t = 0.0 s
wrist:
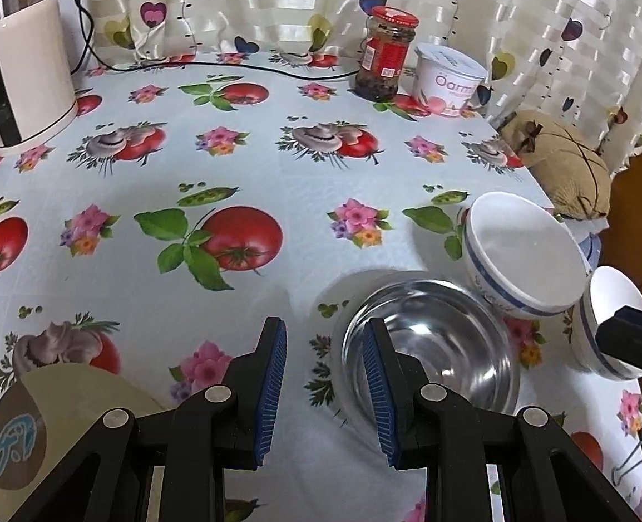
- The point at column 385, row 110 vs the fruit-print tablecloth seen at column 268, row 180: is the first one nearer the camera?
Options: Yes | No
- No
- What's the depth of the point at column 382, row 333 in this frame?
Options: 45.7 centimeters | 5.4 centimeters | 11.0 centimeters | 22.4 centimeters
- 11.0 centimeters
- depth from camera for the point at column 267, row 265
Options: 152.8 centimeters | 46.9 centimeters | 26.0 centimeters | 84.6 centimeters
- 26.0 centimeters
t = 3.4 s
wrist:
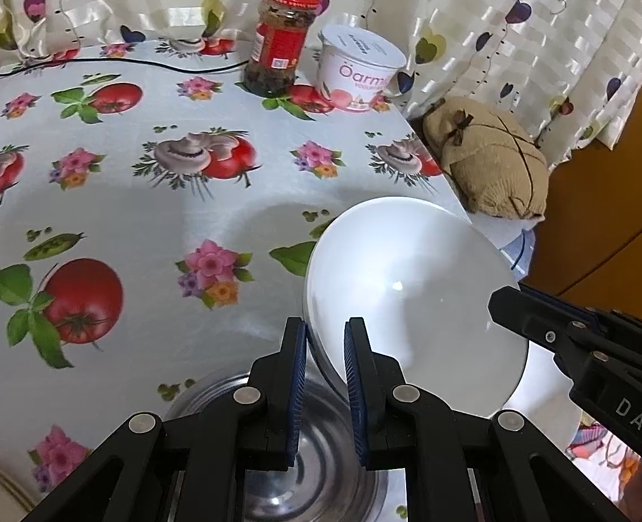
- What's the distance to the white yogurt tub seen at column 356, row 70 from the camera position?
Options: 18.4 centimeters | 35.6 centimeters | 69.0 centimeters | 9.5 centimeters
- 35.6 centimeters
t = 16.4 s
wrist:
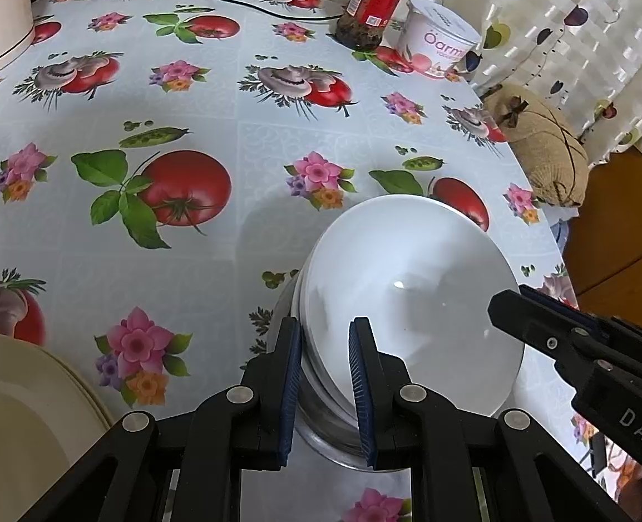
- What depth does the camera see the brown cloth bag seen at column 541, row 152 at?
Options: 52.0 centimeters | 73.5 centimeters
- 52.0 centimeters
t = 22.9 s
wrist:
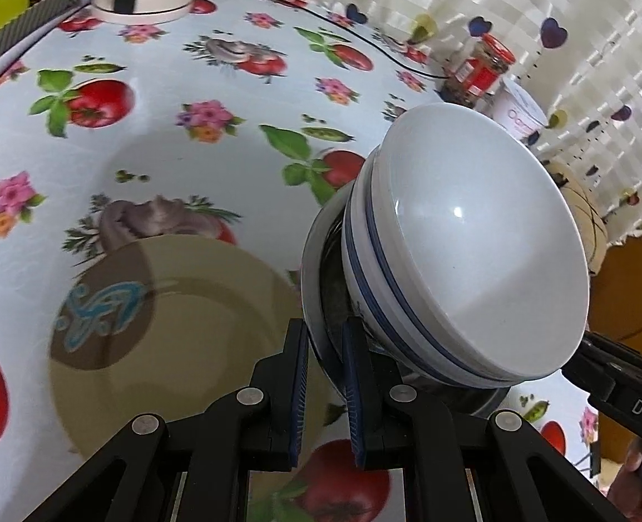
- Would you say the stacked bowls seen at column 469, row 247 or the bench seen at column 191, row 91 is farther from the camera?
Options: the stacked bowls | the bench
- the bench
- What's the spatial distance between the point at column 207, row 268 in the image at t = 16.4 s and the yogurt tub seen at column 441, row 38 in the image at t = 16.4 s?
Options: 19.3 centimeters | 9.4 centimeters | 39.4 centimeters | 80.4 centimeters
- 39.4 centimeters
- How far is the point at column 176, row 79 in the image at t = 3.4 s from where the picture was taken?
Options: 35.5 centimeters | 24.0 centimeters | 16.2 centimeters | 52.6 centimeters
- 35.5 centimeters
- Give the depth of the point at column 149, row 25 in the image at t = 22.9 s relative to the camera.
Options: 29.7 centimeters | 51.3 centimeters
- 29.7 centimeters
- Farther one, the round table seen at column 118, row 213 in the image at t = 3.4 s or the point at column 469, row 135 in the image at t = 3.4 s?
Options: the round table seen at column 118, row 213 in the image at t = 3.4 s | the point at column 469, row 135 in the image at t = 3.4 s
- the point at column 469, row 135 in the image at t = 3.4 s
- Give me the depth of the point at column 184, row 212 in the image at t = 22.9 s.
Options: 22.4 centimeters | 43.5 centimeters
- 22.4 centimeters
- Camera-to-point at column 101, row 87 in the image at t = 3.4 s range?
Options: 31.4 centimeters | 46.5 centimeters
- 31.4 centimeters
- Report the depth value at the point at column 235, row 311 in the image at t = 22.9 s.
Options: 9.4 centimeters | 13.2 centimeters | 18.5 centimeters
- 18.5 centimeters
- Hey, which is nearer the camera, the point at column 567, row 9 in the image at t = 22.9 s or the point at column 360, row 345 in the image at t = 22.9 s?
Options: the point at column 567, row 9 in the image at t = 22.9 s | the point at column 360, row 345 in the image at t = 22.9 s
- the point at column 360, row 345 in the image at t = 22.9 s
